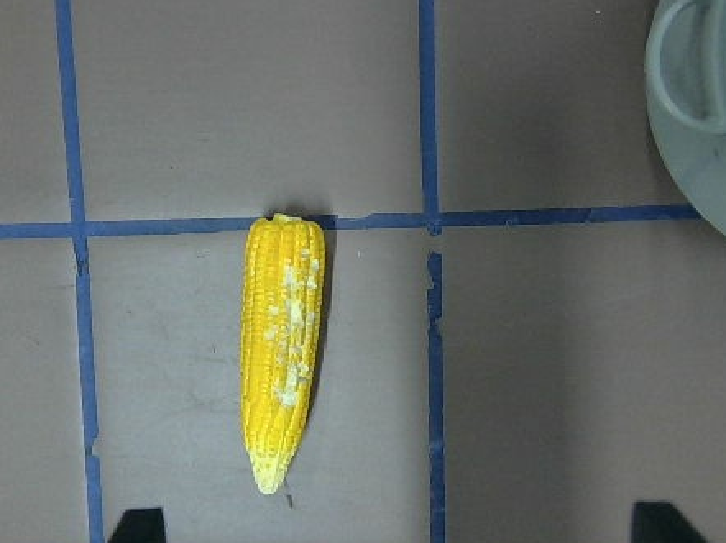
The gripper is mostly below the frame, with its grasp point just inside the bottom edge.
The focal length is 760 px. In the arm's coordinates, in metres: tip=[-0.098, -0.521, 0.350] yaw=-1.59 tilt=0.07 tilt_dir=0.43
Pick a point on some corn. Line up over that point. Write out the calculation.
Corn: at (286, 246)
Spot straight below the gripper: (371, 307)
Error right in the image ≈ -0.052 m
Error up in the image ≈ 0.044 m
Image right, in the arm's axes = (cos(yaw), sin(yaw)) = (cos(-1.59), sin(-1.59)) = (-0.019, -1.000)
Image up, in the arm's axes = (-sin(yaw), cos(yaw)) = (1.000, -0.019)
Move = error right · image right + error up · image up = -0.052 · (-0.019, -1.000) + 0.044 · (1.000, -0.019) = (0.045, 0.051) m
New position = tip + move = (-0.098, -0.521) + (0.045, 0.051) = (-0.053, -0.470) m
Length of the move = √(0.045² + 0.051²) = 0.068 m
Lined up before moving (within 0.02 m)? 0.068 ≥ 0.02, so no
